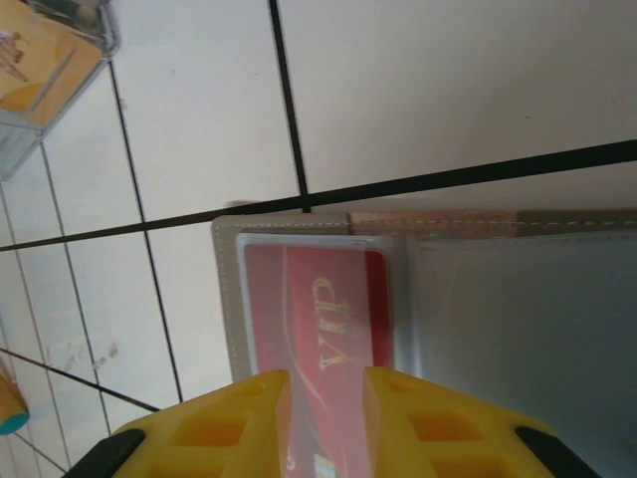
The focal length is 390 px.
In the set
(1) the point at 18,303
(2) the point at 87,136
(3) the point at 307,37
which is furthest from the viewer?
(1) the point at 18,303

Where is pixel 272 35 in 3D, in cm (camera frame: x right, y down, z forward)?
(-1.4, -6.3, 11.9)

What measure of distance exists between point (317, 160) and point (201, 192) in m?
0.06

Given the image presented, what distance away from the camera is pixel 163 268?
18.1 centimetres

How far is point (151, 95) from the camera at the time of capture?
0.530 feet

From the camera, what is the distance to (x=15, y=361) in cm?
37.2

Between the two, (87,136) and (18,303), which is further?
(18,303)

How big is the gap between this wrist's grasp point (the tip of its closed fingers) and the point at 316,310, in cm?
2.8

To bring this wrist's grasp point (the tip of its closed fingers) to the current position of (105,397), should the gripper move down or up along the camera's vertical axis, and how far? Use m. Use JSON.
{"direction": "down", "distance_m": 0.066}

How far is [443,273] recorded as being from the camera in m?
0.10

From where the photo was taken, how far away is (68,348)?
278mm

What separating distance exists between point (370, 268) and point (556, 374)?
0.05 meters

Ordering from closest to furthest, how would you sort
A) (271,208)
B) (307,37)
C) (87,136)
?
(307,37) < (271,208) < (87,136)

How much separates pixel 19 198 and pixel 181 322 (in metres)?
0.20

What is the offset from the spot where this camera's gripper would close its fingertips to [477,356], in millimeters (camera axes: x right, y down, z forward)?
(36, -7, 2)

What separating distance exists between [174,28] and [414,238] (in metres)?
0.12

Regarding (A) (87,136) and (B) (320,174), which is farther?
(A) (87,136)

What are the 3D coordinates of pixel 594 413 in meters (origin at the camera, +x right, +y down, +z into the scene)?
(0.059, 0.036, 0.083)

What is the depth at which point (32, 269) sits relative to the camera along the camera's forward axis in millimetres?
294

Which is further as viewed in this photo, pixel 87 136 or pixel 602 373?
pixel 87 136

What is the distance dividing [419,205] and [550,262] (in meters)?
0.03

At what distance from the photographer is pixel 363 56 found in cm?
10.3

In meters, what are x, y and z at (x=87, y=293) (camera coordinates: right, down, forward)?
(-0.142, 0.031, 0.239)

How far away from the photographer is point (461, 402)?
7.1cm

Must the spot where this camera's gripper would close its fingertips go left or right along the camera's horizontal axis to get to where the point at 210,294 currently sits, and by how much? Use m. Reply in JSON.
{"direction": "left", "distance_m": 0.047}

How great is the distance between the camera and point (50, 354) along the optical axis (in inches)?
12.00

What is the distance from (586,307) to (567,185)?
25 mm
